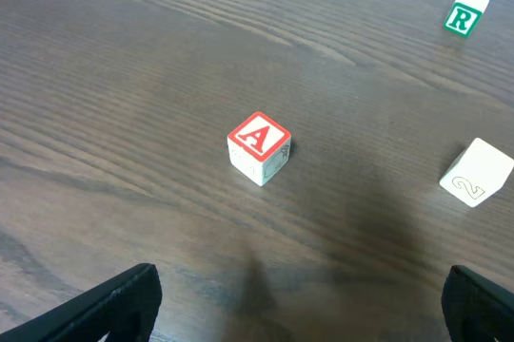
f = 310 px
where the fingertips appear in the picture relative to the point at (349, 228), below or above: below
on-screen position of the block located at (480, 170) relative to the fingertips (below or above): above
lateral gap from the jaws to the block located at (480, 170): 12 cm to the right
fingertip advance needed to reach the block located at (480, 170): 11 cm
